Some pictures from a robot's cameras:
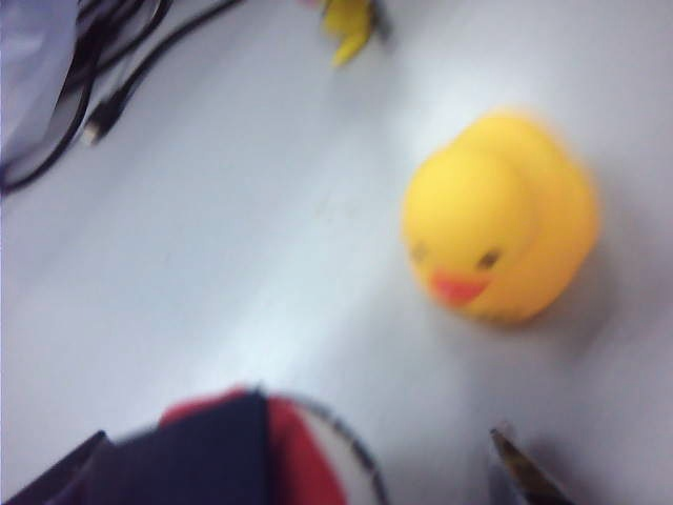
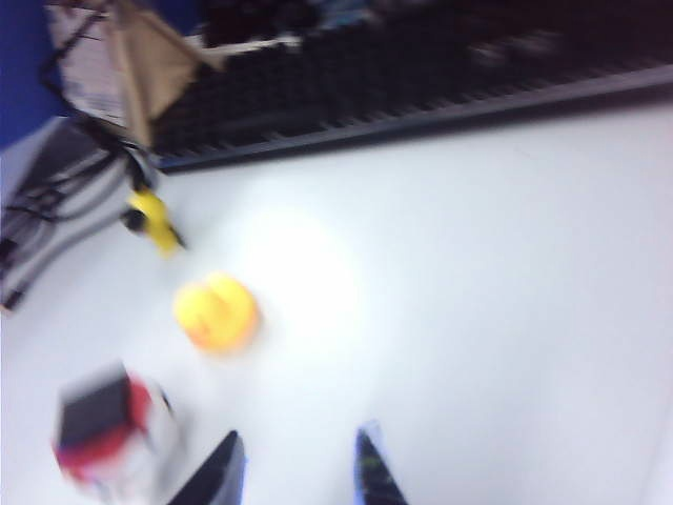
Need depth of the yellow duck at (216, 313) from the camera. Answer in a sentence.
The depth of the yellow duck at (216, 313) is 0.277 metres.
